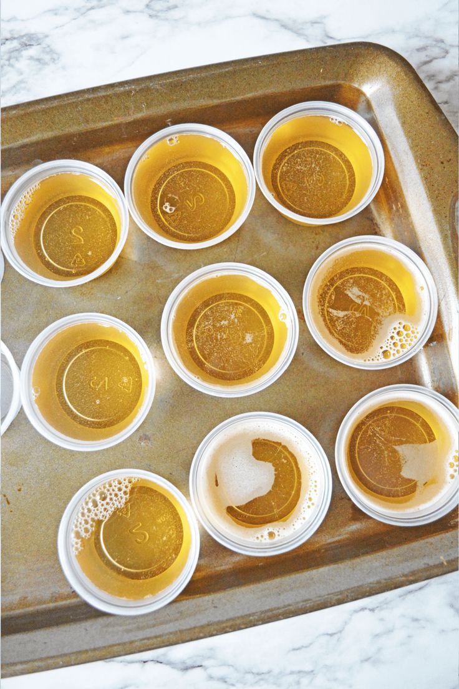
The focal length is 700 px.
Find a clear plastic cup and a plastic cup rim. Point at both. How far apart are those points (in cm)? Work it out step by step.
Clear plastic cup: at (304, 506), depth ≈ 31.1 cm
Plastic cup rim: at (272, 545), depth ≈ 30.6 cm
Difference in the image plane ≈ 2.1 cm
Depth difference = 31.1 - 30.6 = 0.5 cm
Distance = √(difference in the image plane² + depth difference²) = √(2.1² + 0.5²) = 2.2 cm
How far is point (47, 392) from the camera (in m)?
0.315
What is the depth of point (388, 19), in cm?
36.2
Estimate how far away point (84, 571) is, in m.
0.304
